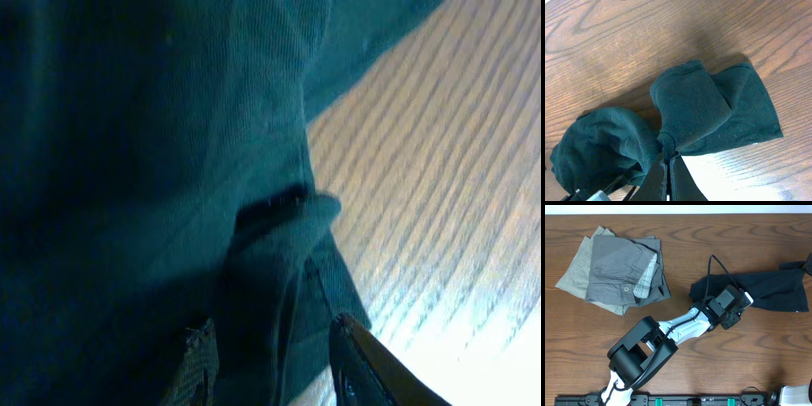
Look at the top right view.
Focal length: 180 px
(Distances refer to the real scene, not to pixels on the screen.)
Any idea how far the spot at pixel x=727, y=66 is from the spot at pixel x=688, y=167? 7.7 in.
quick check: the spot at pixel x=656, y=181 or the spot at pixel x=674, y=40 closer to cam? The spot at pixel x=656, y=181.
Could you estimate how far the spot at pixel x=688, y=167 is from the camera? 13.2 in.
The spot at pixel x=606, y=24 is how far from the camera? 14.8 in.
